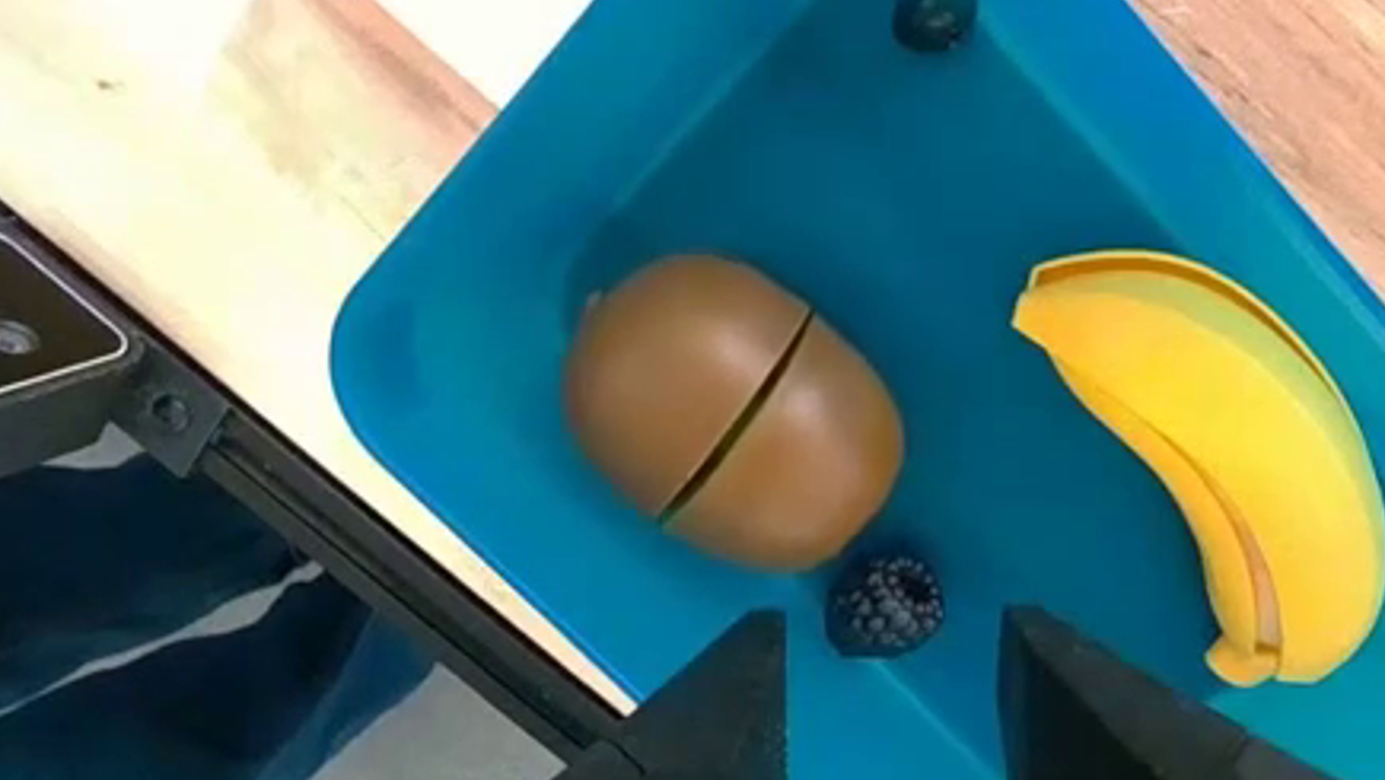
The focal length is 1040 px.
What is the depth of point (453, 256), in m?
0.169
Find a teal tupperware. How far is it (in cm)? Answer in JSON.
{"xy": [724, 119], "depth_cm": 20.5}
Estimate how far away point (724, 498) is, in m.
0.180
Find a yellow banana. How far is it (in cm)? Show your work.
Position in the image: (1221, 472)
Edge pixels: (1115, 251), (1348, 657)
Apparent size = √((1348 − 1115)² + (657 − 251)²) = 468 px
True size ≈ 8.6 cm
Distance = focal length × true size / apparent size = 1040 × 8.6 / 468 = 19.1 cm
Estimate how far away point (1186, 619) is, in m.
0.223
